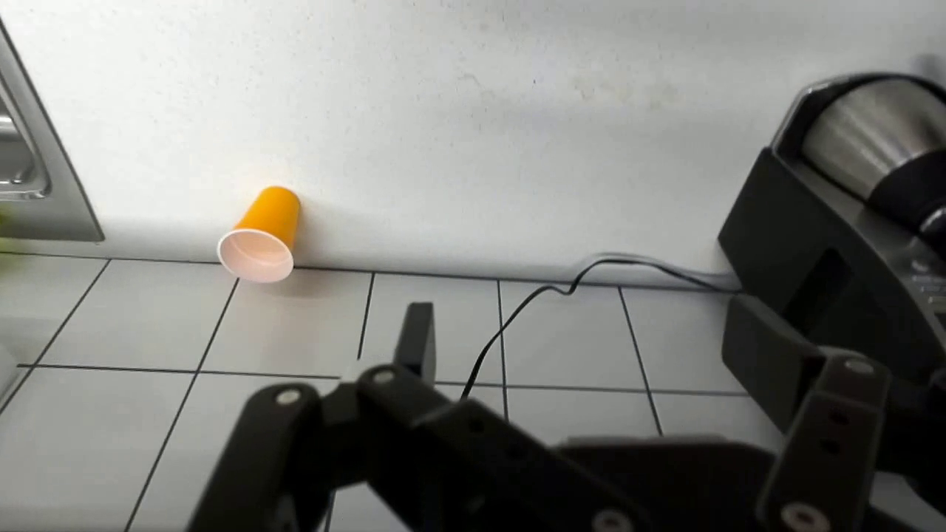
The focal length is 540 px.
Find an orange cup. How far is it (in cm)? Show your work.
Position in the image: (254, 248)
Endpoints: (253, 281), (262, 191)
Size in pixels = √((262 − 253)² + (281 − 191)²) = 90 px
Actual size ≈ 12.2 cm
Distance from the camera = focal length × actual size ÷ size in pixels = 540 × 12.2 ÷ 90 = 73.2 cm
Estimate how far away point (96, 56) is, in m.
0.627
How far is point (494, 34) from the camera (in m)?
0.618
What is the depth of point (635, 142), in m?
0.715
